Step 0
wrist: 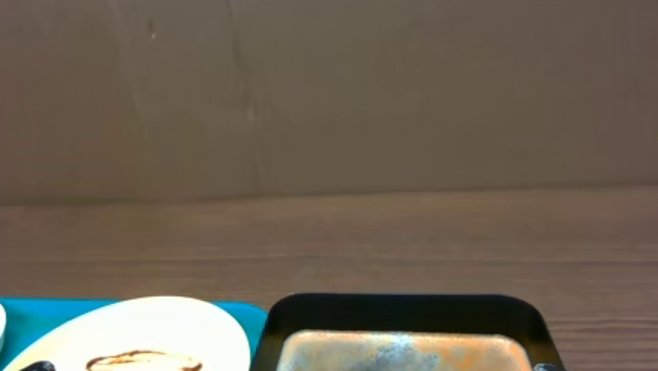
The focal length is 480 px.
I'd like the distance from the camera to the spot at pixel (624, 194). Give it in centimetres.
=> About 57.6 cm.
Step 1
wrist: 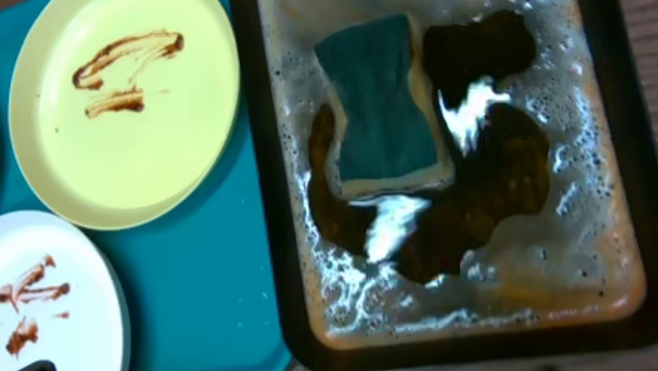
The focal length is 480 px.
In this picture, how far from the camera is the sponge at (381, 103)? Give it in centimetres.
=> About 26.4 cm.
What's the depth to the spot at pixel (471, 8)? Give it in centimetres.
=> About 28.0 cm.
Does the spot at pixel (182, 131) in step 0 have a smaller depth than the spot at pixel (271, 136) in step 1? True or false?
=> False.
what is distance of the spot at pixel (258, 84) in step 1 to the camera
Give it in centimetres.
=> About 29.2 cm.
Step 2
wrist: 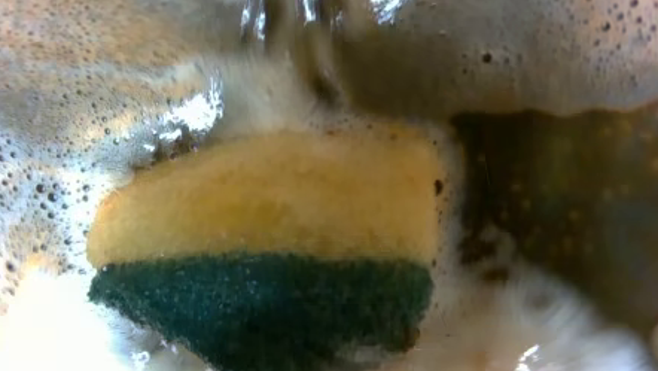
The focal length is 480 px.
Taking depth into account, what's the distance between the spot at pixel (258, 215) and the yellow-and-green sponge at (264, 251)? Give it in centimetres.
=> About 0.6 cm.
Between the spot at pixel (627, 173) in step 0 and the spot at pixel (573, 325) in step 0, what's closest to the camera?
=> The spot at pixel (573, 325) in step 0.
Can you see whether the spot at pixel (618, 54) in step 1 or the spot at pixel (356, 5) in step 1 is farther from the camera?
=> The spot at pixel (356, 5) in step 1.
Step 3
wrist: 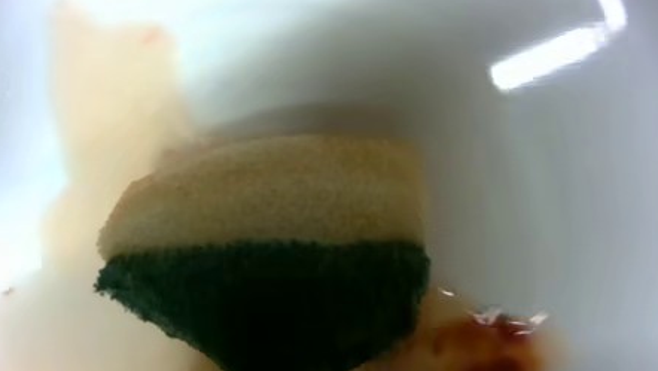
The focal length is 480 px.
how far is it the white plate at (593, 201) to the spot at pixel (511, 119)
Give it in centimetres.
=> About 1.9 cm.
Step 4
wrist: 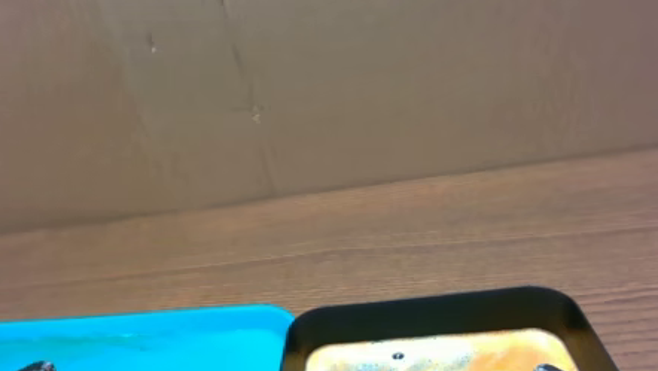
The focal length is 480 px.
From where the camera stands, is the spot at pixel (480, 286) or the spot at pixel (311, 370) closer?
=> The spot at pixel (311, 370).
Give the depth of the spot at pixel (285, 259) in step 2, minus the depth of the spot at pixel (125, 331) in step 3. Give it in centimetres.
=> -2.6 cm.
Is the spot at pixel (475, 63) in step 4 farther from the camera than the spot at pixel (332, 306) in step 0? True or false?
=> True.
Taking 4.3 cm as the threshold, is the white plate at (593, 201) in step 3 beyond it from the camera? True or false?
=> True.
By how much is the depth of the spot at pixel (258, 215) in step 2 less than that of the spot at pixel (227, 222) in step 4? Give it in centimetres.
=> 54.2 cm.
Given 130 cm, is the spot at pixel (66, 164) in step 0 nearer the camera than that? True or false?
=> True.
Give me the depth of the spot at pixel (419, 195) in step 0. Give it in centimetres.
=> About 61.8 cm.
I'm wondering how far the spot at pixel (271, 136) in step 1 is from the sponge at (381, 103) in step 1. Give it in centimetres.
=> About 6.9 cm.
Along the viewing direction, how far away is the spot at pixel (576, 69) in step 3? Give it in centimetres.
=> About 8.0 cm.
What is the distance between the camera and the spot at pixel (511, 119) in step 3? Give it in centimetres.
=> About 8.3 cm.
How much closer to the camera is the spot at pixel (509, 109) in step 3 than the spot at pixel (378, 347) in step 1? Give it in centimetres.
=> 18.6 cm.
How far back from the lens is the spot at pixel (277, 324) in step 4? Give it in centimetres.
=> About 38.9 cm.
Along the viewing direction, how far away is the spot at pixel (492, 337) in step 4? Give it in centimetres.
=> About 33.6 cm.
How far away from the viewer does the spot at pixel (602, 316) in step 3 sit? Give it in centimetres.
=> About 8.4 cm.
